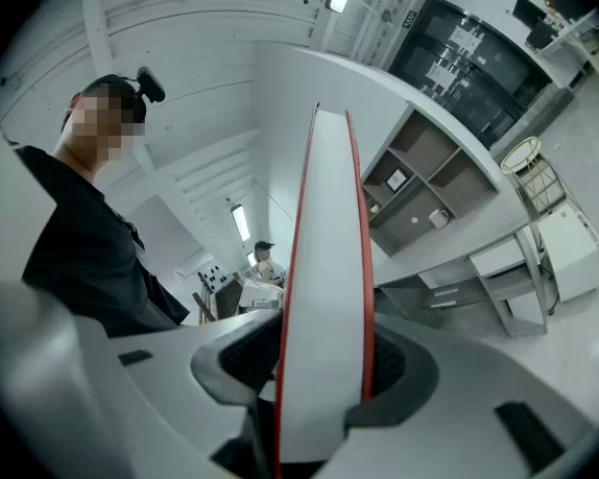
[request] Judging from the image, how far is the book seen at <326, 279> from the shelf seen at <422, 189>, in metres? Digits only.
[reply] 1.086
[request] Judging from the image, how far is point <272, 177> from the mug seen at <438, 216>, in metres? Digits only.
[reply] 2.027
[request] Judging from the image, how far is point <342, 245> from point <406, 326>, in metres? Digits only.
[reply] 0.061
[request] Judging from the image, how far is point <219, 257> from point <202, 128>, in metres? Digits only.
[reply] 2.772
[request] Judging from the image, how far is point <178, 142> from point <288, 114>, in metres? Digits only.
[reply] 1.186
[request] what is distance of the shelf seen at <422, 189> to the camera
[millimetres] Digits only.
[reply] 796
